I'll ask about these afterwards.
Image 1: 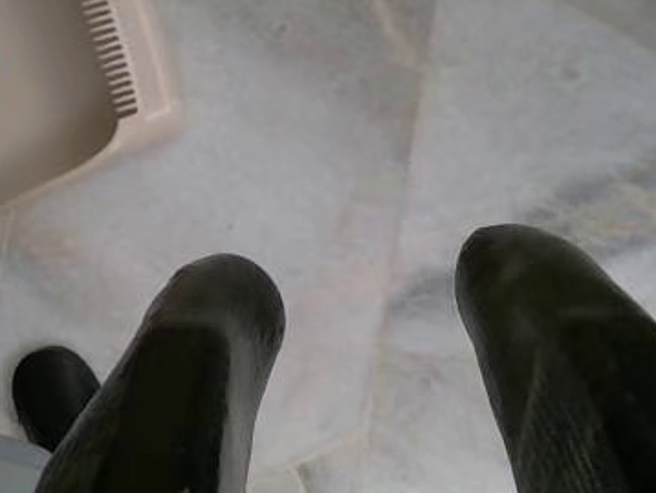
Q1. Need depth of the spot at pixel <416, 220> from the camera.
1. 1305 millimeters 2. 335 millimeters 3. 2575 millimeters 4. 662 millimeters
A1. 4. 662 millimeters

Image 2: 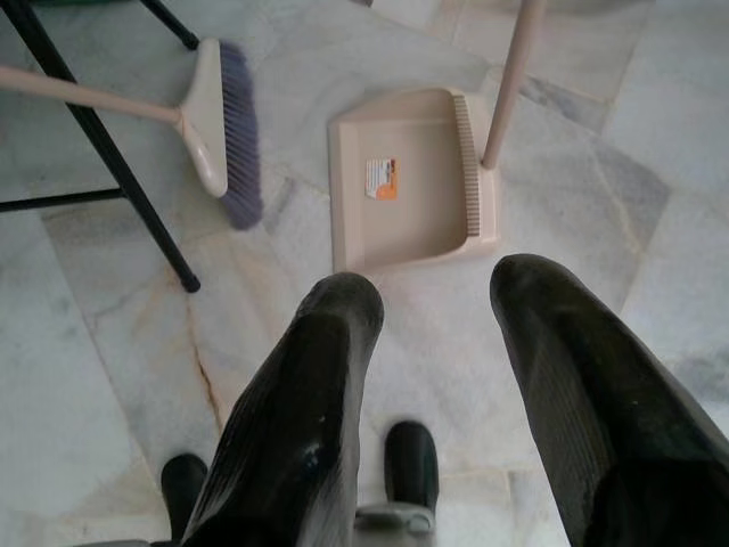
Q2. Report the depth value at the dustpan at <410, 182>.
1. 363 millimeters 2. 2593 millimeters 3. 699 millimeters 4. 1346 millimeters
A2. 3. 699 millimeters

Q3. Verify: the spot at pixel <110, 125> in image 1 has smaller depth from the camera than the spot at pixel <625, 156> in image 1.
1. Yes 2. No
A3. 1. Yes

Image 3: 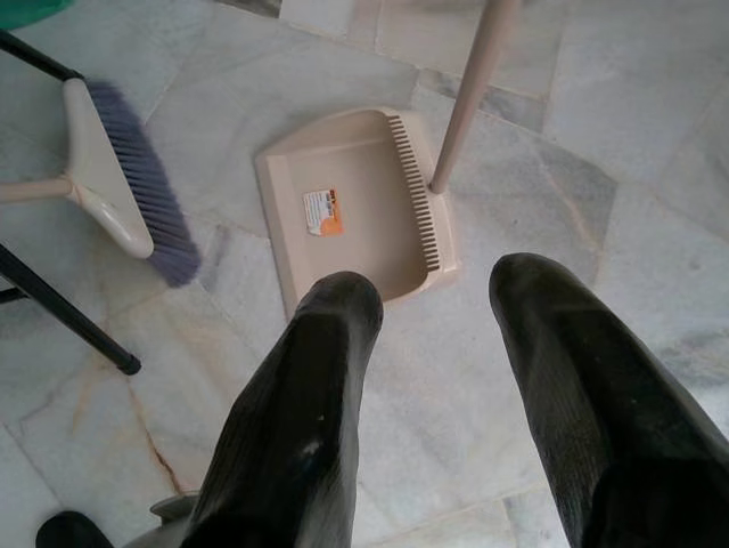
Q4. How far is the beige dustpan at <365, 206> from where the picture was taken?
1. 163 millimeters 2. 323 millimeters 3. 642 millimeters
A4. 3. 642 millimeters

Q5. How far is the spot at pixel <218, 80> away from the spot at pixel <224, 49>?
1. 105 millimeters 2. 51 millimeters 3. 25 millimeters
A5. 2. 51 millimeters

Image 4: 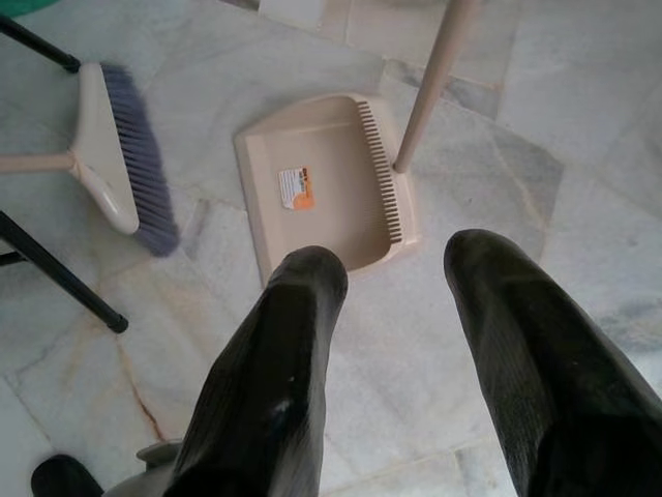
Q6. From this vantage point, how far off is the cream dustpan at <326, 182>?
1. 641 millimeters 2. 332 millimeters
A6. 1. 641 millimeters

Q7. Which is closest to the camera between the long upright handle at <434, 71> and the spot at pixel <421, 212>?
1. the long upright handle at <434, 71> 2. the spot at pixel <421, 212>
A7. 1. the long upright handle at <434, 71>

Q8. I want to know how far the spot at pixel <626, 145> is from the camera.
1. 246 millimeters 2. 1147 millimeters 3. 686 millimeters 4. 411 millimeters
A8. 3. 686 millimeters

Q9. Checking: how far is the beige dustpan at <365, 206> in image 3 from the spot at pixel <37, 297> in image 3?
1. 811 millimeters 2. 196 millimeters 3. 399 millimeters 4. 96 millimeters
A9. 3. 399 millimeters

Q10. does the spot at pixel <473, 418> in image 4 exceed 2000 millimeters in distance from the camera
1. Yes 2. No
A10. 2. No

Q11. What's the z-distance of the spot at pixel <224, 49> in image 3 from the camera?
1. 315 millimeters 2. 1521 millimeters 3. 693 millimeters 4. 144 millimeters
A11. 3. 693 millimeters

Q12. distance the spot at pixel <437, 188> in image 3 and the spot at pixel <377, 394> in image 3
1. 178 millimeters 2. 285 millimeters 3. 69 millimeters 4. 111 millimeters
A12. 2. 285 millimeters

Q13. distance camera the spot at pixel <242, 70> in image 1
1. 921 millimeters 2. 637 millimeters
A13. 2. 637 millimeters

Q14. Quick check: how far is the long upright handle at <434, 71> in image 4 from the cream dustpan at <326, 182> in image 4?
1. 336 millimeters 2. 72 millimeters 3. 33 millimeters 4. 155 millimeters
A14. 1. 336 millimeters

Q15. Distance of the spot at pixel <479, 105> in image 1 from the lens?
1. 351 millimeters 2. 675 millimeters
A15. 2. 675 millimeters

